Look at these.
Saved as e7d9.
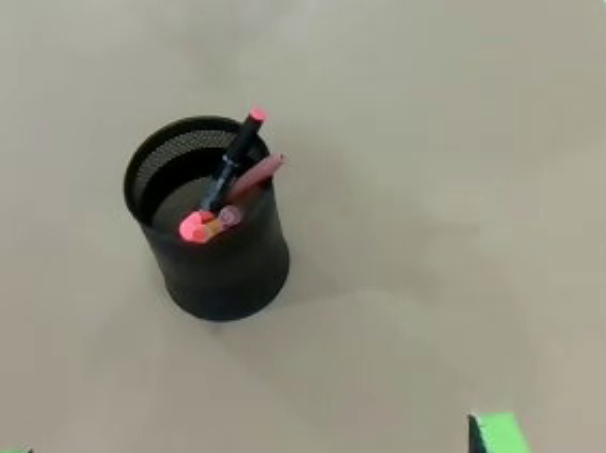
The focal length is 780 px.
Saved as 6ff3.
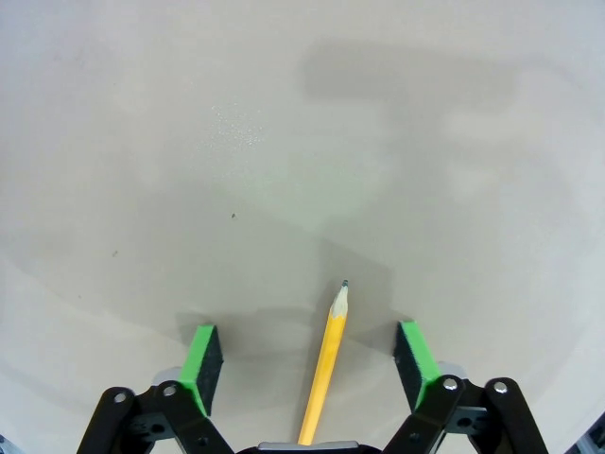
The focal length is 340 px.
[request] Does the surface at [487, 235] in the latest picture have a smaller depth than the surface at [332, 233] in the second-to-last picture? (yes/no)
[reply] yes
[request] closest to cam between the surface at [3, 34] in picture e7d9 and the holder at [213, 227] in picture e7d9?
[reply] the holder at [213, 227] in picture e7d9
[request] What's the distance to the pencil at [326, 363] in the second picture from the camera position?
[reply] 15.1cm
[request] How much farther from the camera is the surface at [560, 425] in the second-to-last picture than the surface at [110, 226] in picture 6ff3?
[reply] 29.0cm
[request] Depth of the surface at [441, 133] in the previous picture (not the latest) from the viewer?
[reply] 54.3cm
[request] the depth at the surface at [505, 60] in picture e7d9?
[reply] 57.5cm
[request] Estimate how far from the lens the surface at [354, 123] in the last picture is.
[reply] 11.8cm
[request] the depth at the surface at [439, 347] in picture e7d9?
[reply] 45.9cm
